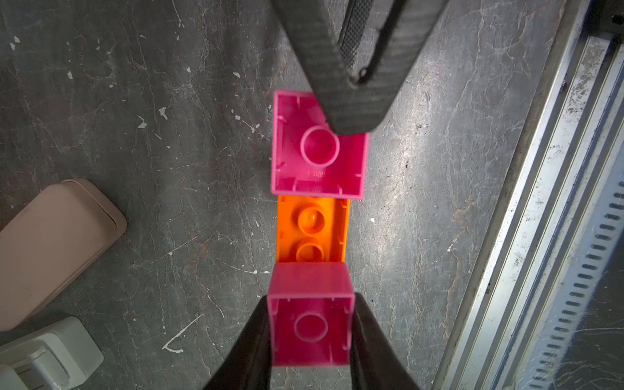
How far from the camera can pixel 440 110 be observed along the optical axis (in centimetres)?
21.0

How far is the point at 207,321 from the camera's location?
0.822ft

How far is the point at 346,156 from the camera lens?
8.1 cm

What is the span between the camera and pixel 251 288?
0.243m

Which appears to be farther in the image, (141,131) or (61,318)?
(61,318)

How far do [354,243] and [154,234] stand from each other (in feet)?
0.701

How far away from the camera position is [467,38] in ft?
0.654

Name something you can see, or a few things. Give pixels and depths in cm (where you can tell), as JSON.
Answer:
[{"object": "pink case", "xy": [57, 243], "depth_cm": 20.3}, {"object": "orange brick", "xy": [312, 229], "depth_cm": 9.4}, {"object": "metal rail", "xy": [547, 202], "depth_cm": 22.7}, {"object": "top pink brick", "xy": [309, 280], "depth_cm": 8.2}, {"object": "white case", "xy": [44, 354]}, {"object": "grey table", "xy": [152, 135], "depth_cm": 21.4}]

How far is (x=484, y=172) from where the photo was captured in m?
0.222

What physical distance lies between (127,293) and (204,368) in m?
0.123

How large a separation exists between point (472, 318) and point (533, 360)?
96mm

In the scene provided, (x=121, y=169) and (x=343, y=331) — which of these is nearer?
(x=343, y=331)

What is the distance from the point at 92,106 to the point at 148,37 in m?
0.083

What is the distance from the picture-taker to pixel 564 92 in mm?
208

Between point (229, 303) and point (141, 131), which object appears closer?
point (141, 131)

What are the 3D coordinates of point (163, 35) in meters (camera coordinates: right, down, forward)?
(-0.134, -0.128, 0.198)

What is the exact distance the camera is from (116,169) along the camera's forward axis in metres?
0.219

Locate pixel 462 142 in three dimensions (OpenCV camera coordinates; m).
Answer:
(0.150, -0.041, 0.216)
